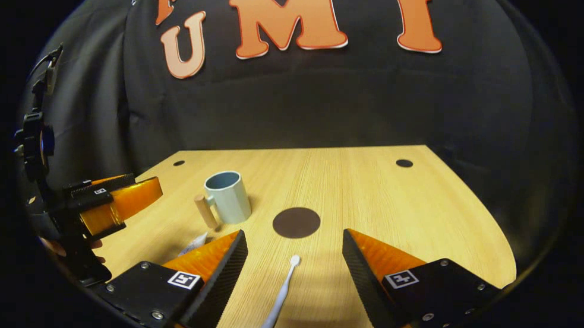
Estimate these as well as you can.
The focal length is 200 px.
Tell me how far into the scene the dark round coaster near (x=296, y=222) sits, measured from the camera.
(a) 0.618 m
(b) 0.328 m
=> b
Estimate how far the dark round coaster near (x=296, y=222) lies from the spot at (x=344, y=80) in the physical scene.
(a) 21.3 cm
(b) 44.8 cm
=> b
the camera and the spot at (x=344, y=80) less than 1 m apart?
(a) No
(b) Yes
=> b
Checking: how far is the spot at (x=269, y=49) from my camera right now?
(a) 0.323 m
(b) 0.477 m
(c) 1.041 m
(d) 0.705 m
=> b
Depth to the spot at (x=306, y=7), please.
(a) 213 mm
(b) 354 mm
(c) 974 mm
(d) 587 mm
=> b
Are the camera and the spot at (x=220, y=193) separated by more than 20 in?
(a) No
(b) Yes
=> a
